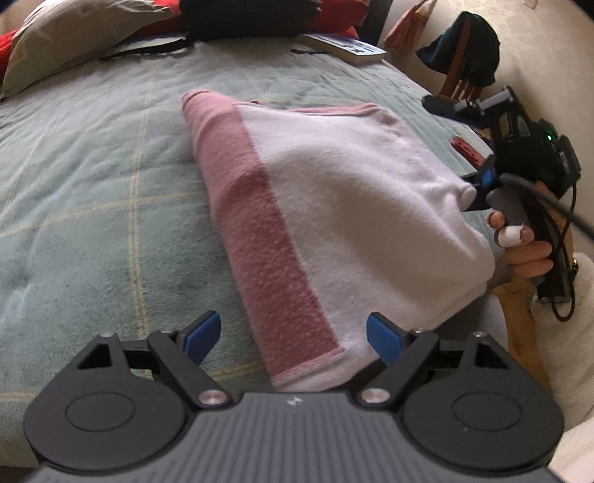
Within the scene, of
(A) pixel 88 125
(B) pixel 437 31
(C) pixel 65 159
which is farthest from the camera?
(B) pixel 437 31

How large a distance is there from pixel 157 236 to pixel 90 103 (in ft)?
0.953

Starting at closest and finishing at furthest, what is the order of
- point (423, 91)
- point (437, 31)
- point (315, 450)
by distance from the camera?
point (315, 450) < point (423, 91) < point (437, 31)

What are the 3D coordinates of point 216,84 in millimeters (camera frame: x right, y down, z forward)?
(-116, -245, 345)

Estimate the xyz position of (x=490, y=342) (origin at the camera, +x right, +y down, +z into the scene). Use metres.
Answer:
(0.070, 0.033, 0.077)

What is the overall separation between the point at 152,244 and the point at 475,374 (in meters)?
0.201

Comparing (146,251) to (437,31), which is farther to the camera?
(437,31)

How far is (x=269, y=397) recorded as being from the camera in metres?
0.061

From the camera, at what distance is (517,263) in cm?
20.4

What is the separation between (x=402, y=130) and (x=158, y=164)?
257 mm

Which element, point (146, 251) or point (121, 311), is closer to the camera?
point (121, 311)

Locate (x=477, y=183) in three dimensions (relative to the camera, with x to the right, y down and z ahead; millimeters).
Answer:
(181, -67, 226)

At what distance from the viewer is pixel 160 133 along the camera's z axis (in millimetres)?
254

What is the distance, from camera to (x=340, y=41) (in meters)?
0.647

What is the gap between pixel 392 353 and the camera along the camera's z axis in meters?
0.103

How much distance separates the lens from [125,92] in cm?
29.9

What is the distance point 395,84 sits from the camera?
572 mm

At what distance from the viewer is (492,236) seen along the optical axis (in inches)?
12.30

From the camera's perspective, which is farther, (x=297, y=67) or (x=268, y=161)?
(x=297, y=67)

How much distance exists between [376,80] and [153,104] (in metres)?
0.503

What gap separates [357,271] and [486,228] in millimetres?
273

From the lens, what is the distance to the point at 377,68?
633mm

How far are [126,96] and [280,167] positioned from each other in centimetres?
30.6
